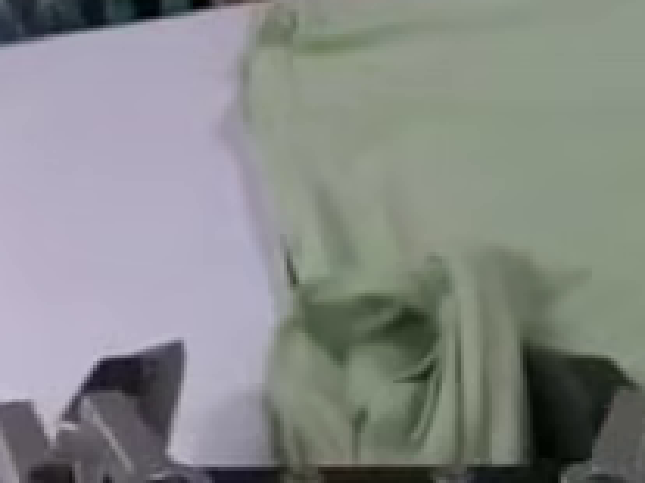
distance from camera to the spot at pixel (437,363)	24 centimetres
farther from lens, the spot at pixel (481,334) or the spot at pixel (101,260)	the spot at pixel (101,260)
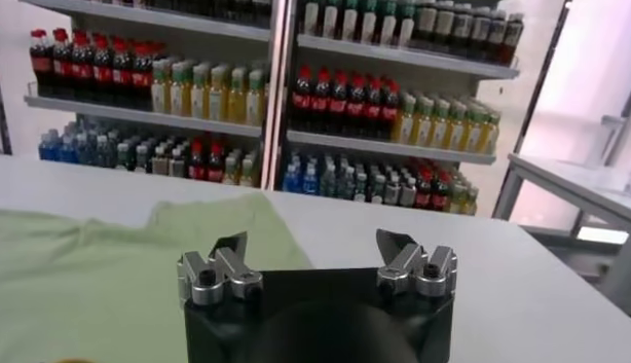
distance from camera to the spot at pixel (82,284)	32 centimetres
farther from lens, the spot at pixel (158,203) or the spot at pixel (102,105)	the spot at pixel (102,105)
